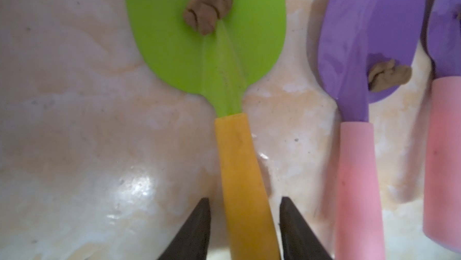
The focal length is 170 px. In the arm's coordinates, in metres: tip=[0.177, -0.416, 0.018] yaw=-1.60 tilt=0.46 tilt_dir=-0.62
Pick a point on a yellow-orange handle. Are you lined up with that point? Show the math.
Yellow-orange handle: at (242, 170)
Where the gripper would land: (243, 206)
Offset right in the picture: about -0.005 m
Offset up in the picture: about 0.026 m
Picture right, in the arm's axes = (cos(yaw), sin(yaw)) = (cos(-1.60), sin(-1.60)) = (-0.029, -1.000)
Picture up, in the arm's axes = (-sin(yaw), cos(yaw)) = (1.000, -0.029)
Move = offset right * picture right + offset up * picture up = -0.005 * (-0.029, -1.000) + 0.026 * (1.000, -0.029) = (0.026, 0.004) m
Goal = tip + move = (0.177, -0.416) + (0.026, 0.004) = (0.203, -0.412) m
Distance to move = sqrt(0.026^2 + 0.004^2) = 0.026 m
Lined up (within 0.02 m)? 0.026 >= 0.02, so no
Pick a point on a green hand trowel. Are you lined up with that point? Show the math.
Green hand trowel: at (202, 44)
Where the gripper would land: (243, 206)
Offset right in the picture: about -0.019 m
Offset up in the picture: about 0.080 m
Picture right, in the arm's axes = (cos(yaw), sin(yaw)) = (cos(-1.60), sin(-1.60)) = (-0.029, -1.000)
Picture up, in the arm's axes = (-sin(yaw), cos(yaw)) = (1.000, -0.029)
Move = offset right * picture right + offset up * picture up = -0.019 * (-0.029, -1.000) + 0.080 * (1.000, -0.029) = (0.081, 0.017) m
Goal = tip + move = (0.177, -0.416) + (0.081, 0.017) = (0.258, -0.399) m
Distance to move = sqrt(0.081^2 + 0.017^2) = 0.083 m
Lined up (within 0.02 m)? 0.083 >= 0.02, so no
